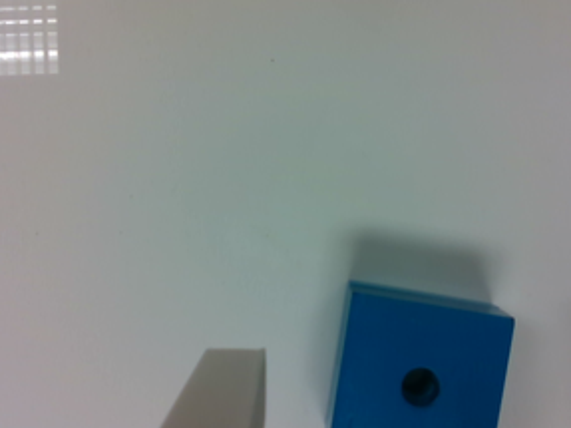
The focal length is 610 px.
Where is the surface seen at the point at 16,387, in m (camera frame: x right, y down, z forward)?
(-0.125, 0.081, 0.290)

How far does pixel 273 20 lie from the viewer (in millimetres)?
278

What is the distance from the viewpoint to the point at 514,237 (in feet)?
0.922

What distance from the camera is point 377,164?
11.04 inches

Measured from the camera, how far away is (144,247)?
285 mm

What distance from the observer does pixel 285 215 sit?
28.3 centimetres

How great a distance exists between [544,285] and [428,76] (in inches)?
4.33

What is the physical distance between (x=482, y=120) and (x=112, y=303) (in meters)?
0.191

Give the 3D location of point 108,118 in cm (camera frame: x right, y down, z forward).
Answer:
(-8.1, -4.4, 28.2)

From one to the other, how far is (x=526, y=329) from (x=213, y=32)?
0.650 feet

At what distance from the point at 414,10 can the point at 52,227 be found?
19.3 cm

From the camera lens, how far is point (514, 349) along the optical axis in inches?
11.18

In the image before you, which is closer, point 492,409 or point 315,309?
point 492,409

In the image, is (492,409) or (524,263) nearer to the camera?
(492,409)

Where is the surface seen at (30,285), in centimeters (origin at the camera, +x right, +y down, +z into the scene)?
(-11.8, 3.3, 28.8)

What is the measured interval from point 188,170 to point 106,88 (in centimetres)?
5.2

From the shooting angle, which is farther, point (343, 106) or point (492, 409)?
point (343, 106)

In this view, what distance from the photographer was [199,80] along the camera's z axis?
0.280m

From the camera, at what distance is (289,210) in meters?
0.283

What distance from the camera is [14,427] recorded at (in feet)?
0.956

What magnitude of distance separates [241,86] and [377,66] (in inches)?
2.46
